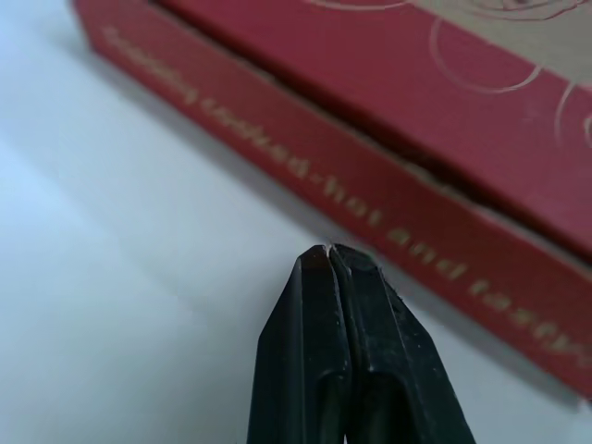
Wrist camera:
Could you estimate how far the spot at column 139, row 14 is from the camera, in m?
Around 0.104 m.
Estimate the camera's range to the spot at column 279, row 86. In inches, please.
Its depth is about 3.4 in.
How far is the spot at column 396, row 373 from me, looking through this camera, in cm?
5.6 cm or so.
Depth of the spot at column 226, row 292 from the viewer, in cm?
About 9.9 cm.
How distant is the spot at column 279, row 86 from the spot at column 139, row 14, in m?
Close to 0.054 m.
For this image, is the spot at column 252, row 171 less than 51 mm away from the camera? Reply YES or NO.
NO
